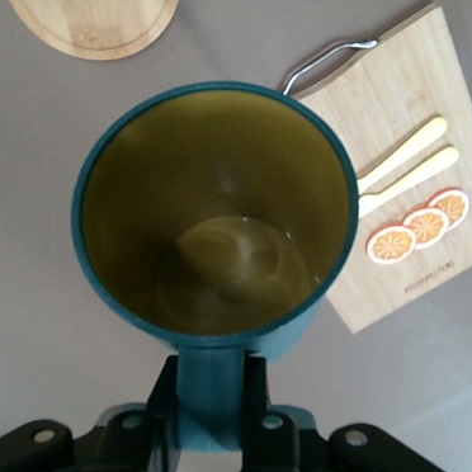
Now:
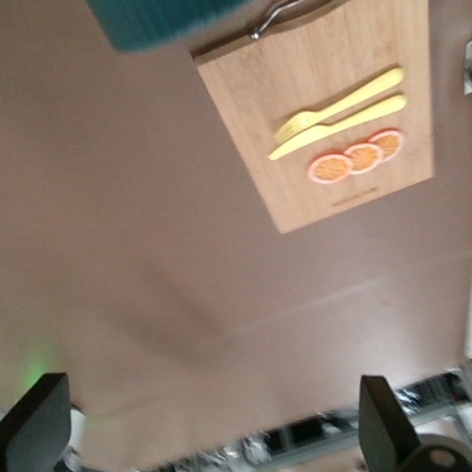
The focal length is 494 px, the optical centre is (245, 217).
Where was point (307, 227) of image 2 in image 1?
[384, 323]
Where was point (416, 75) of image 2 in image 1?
[462, 122]
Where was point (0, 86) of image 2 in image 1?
[32, 201]
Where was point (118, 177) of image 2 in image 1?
hidden
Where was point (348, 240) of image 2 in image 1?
[436, 333]
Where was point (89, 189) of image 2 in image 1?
hidden
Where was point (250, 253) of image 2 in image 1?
[324, 362]
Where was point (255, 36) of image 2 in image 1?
hidden
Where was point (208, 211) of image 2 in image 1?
hidden
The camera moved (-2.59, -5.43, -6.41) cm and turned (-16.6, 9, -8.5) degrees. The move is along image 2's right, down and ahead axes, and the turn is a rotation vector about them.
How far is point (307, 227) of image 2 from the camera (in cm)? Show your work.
Same point in image 1: (384, 323)
Lens distortion: small
Without the rotation = (384, 323) rotated by (16.6, -9, 8.5) degrees = (295, 190)
Parallax in y = 190 - 227 = -37 px
Pixels from centre = 190 - 217 = -27 px
Depth = (focal length × move down - pixels from centre × move ahead) / parallax = (494 × (-5.43) - (-27) × (-6.41)) / (-37) = (-2682.42 - 173.07) / (-37) = -2855.49 / (-37) = 77.2 cm
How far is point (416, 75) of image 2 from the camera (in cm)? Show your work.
Same point in image 1: (462, 122)
Lens distortion: small
Without the rotation = (462, 122) rotated by (16.6, -9, 8.5) degrees = (412, 2)
Parallax in y = 2 - 75 = -73 px
Pixels from centre = 2 - 217 = -215 px
Depth = (focal length × move down - pixels from centre × move ahead) / parallax = (494 × (-5.43) - (-215) × (-6.41)) / (-73) = (-2682.42 - 1378.15) / (-73) = -4060.57 / (-73) = 55.6 cm
